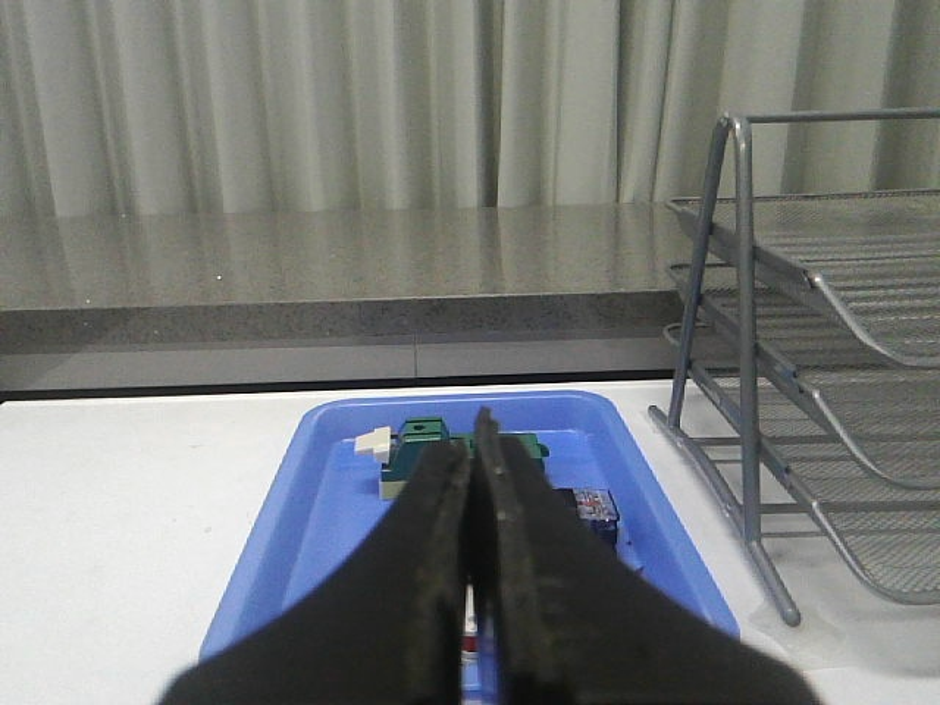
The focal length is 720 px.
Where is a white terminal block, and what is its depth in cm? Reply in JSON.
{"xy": [376, 441], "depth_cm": 52.9}
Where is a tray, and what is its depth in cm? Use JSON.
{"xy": [320, 507], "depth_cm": 51.8}
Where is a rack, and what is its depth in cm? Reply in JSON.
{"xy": [820, 297], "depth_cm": 36.7}
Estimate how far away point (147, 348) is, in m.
0.722
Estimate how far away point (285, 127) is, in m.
1.271
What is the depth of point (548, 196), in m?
1.308
